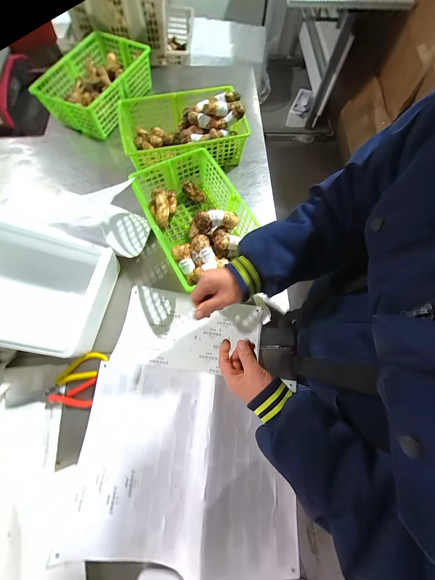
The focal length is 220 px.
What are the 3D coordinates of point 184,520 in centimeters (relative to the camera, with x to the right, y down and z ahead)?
(-5.9, 40.8, 38.3)

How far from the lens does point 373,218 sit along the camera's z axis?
22.1 cm

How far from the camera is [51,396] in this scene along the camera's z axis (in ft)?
1.46

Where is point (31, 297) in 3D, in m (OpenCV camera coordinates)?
(-0.408, 0.017, 0.476)

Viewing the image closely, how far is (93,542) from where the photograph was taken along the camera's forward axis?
14.79 inches

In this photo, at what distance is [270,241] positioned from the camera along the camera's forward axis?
0.31 m

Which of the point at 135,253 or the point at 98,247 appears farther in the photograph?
the point at 135,253

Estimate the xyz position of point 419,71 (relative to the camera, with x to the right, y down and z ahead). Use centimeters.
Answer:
(93.4, -100.9, 100.2)

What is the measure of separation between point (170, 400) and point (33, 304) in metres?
0.36

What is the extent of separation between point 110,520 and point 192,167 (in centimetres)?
77.3

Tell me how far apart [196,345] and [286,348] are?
0.21 metres

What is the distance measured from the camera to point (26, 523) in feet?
1.25

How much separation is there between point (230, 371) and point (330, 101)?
6.056 ft

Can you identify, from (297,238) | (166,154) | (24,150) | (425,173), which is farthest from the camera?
(24,150)

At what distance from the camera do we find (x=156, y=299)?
533 millimetres

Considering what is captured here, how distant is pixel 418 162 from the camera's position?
0.586ft

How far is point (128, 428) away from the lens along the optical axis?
43.6 cm

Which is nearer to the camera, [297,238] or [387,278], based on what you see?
[387,278]

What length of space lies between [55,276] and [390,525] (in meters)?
0.66

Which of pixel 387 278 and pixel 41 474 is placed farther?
pixel 41 474

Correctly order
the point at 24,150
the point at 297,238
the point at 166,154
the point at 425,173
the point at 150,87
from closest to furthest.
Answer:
the point at 425,173
the point at 297,238
the point at 166,154
the point at 24,150
the point at 150,87

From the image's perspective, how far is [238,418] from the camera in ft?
1.37

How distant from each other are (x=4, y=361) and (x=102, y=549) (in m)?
0.40
